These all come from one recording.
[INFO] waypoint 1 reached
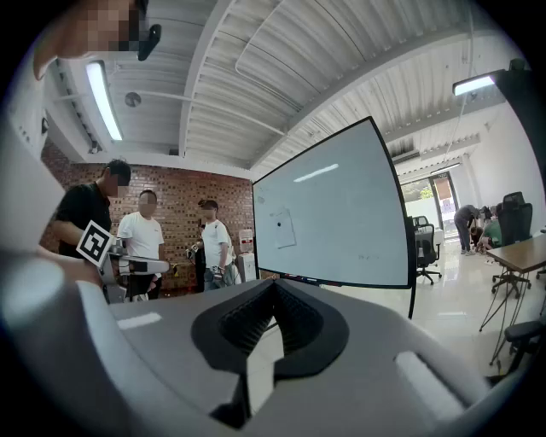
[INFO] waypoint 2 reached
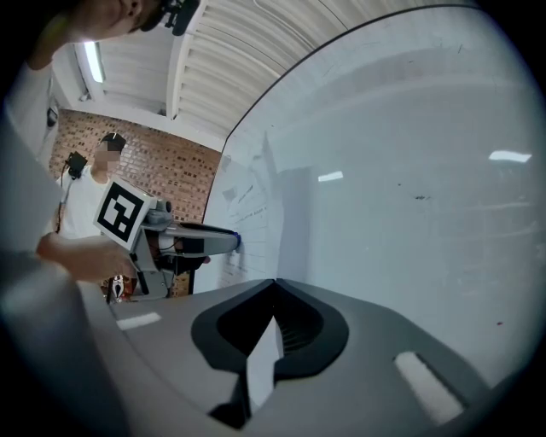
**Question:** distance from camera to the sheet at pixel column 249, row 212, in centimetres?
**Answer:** roughly 20.5 centimeters

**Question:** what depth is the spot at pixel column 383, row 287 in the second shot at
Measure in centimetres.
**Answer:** roughly 6.0 centimeters

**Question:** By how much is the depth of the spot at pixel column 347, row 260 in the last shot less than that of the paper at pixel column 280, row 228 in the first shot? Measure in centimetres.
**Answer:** 91.1 centimeters

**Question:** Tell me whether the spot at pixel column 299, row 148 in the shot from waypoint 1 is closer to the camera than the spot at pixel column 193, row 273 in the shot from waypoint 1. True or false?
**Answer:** false

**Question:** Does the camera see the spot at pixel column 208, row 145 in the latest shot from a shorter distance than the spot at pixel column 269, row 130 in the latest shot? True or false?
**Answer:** false

